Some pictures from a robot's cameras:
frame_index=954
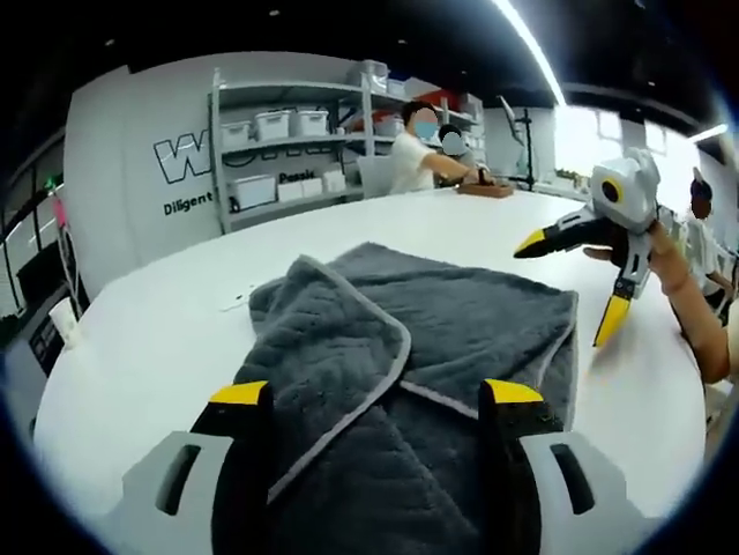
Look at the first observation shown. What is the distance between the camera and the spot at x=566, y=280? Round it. 0.28 metres
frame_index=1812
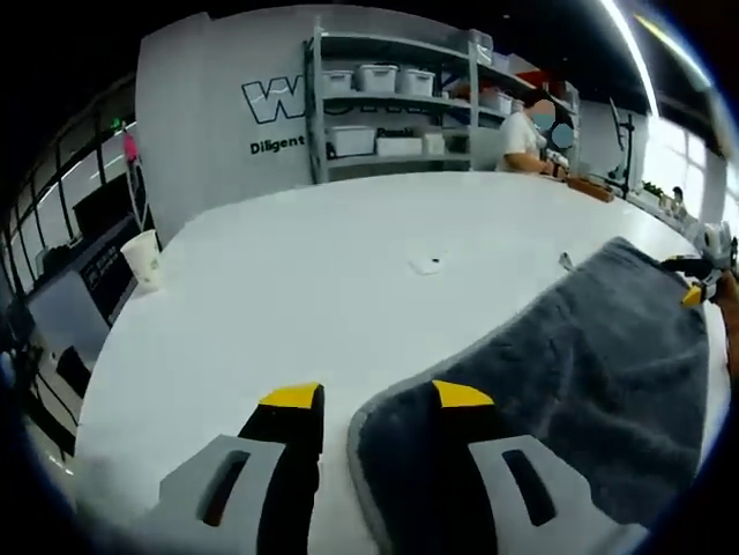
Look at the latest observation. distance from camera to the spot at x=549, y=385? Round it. 0.13 metres
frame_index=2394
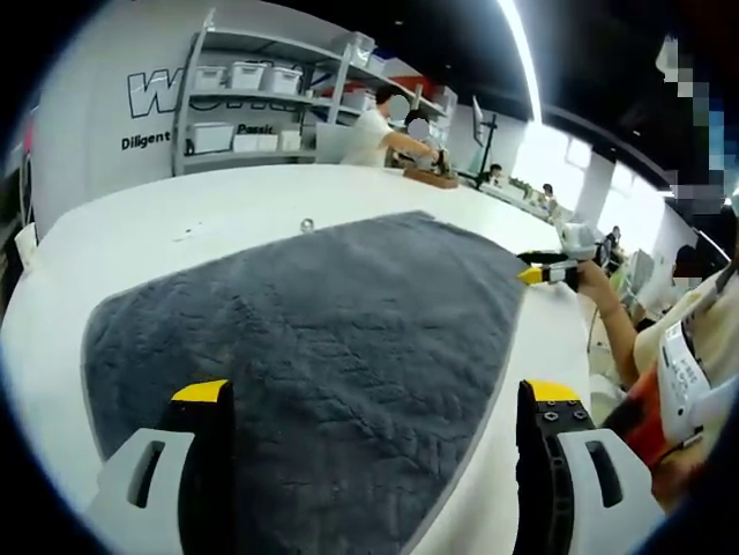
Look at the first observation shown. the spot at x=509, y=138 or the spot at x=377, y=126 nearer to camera The spot at x=377, y=126
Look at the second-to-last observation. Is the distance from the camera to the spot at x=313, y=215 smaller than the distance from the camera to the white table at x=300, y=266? No
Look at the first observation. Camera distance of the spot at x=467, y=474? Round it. 0.09 metres
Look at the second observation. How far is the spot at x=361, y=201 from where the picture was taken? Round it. 0.54 metres
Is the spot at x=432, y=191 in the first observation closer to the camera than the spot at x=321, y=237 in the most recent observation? No
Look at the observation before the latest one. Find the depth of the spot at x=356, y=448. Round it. 0.11 metres
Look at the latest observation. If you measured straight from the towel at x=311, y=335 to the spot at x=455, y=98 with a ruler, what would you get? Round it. 6.08 metres
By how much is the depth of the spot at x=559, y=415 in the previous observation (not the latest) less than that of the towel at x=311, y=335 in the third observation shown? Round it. 0.09 metres
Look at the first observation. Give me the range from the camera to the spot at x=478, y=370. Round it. 0.15 metres
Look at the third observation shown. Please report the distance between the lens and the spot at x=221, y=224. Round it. 0.35 metres
